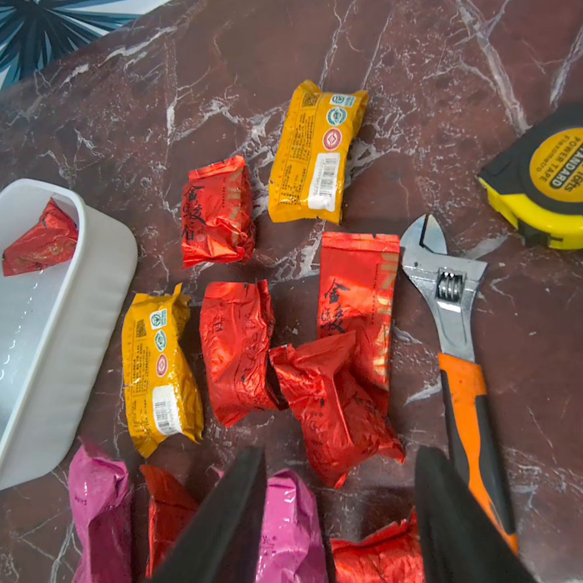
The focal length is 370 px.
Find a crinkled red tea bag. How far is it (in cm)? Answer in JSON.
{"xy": [358, 256], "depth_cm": 24.5}
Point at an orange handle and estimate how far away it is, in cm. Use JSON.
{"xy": [471, 438], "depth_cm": 20.0}
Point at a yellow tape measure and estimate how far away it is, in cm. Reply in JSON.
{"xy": [570, 183], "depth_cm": 19.2}
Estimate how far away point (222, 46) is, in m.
0.385
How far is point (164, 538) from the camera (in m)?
0.233
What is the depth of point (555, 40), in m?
0.249
